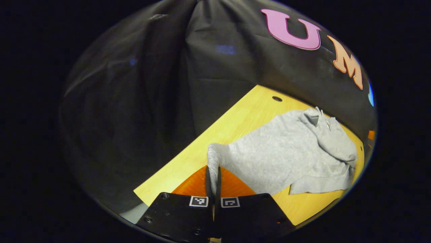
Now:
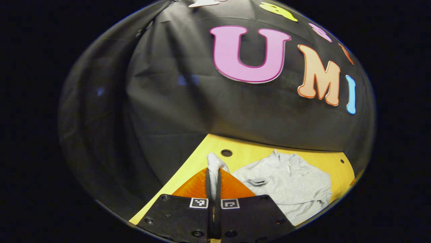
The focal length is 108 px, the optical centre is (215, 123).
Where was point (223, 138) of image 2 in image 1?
[271, 89]
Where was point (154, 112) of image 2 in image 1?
[212, 59]
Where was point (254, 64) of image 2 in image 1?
[299, 37]
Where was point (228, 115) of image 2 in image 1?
[280, 69]
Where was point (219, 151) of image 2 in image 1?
[270, 97]
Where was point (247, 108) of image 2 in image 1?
[295, 66]
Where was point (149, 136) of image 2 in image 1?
[202, 81]
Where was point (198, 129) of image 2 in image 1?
[249, 79]
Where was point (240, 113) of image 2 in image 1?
[290, 69]
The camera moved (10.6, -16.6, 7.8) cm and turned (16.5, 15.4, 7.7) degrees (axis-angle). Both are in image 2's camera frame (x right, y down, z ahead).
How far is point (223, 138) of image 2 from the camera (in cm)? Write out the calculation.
Match in image 1: (271, 89)
Lens distortion: too large to triangulate
Depth by eye ≈ 57.9 cm
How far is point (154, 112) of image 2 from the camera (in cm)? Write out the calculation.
Match in image 1: (212, 59)
Lens distortion: too large to triangulate
Depth by eye ≈ 48.0 cm
